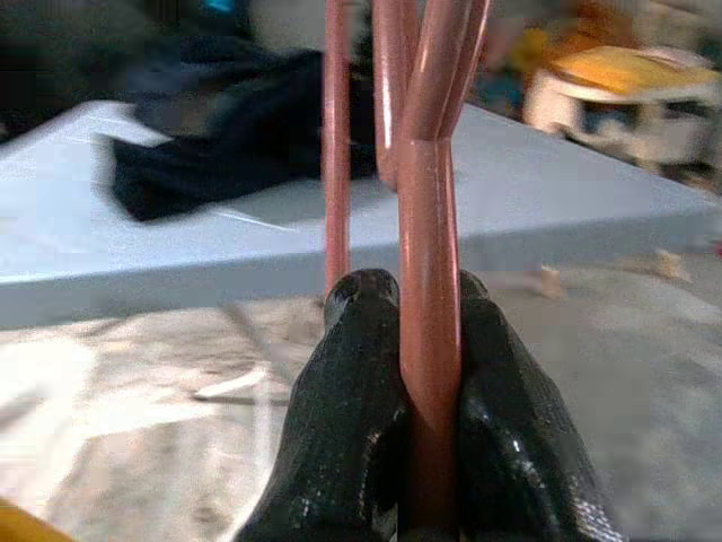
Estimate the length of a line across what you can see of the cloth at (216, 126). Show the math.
True size ~ 13.7 cm
Edges: (215, 201), (218, 37)
Size in pixels = sqrt((218 - 215)**2 + (201 - 37)**2) = 164 px
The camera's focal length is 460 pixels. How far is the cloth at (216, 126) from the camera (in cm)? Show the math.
Distance = focal length * true size / size in pixels = 460 * 13.7 / 164 = 38.4 cm
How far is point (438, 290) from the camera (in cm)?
6.2
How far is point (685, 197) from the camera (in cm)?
43.7
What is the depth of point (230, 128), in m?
0.394
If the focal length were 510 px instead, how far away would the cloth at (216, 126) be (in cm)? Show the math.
Distance = focal length * true size / size in pixels = 510 * 13.7 / 164 = 42.6 cm
